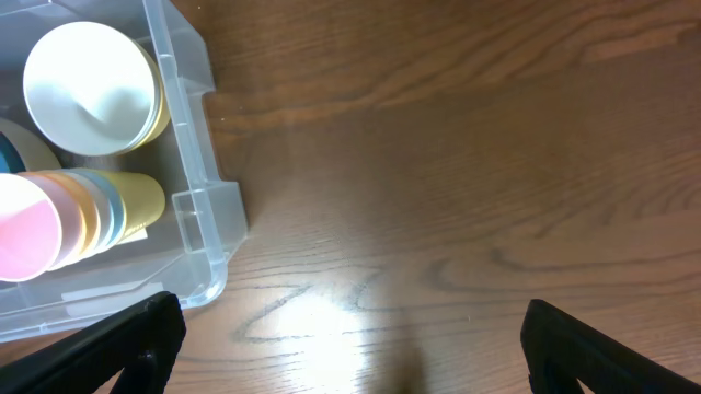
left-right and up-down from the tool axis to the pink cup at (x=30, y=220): 21.9 centimeters to the left, 4.5 centimeters down
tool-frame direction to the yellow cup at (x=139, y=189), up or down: down
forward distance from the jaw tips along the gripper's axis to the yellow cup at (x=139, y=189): 24.4 centimeters
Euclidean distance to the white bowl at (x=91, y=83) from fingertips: 38.2 centimeters
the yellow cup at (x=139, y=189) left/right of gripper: left
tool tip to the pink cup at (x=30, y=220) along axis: 13.9 centimeters
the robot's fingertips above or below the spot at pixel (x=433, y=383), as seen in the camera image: above
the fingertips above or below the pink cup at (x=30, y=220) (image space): below
